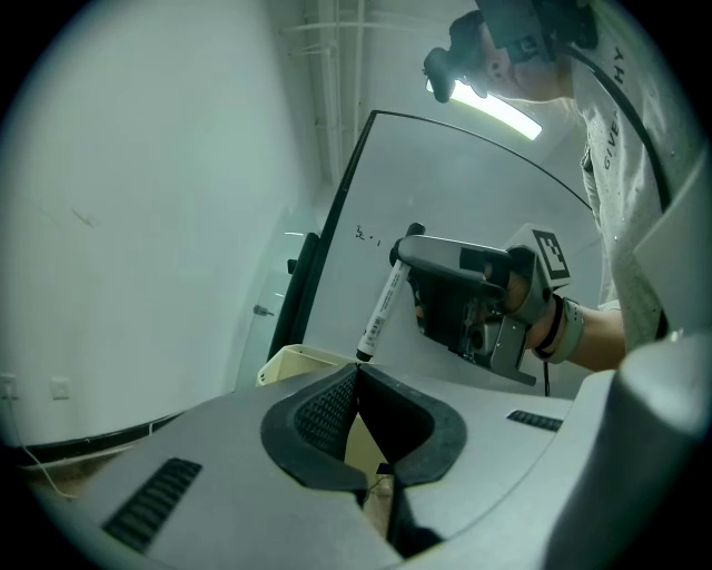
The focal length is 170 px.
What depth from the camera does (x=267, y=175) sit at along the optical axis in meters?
1.356

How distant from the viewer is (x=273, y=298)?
5.777ft

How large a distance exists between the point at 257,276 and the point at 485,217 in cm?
177.8

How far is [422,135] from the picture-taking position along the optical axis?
16.06 inches

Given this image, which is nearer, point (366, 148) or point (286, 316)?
point (286, 316)

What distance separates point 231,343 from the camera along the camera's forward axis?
129.1cm

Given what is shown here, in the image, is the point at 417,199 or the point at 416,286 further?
the point at 417,199

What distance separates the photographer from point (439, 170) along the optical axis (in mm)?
348

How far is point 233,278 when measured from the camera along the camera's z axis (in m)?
1.242

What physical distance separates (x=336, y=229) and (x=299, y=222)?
214.9 cm

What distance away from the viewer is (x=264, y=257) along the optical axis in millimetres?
1601

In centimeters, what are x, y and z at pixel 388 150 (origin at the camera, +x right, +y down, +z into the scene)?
(8.7, -35.2, 36.6)

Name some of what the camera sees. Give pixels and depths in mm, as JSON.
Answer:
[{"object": "whiteboard marker", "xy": [381, 306], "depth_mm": 148}]

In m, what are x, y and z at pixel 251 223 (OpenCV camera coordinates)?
(-0.944, -0.568, 1.339)

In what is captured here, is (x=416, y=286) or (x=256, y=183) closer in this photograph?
(x=416, y=286)

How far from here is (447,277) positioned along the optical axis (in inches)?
4.97

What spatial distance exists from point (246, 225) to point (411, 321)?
1579mm

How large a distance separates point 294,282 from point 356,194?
213 millimetres
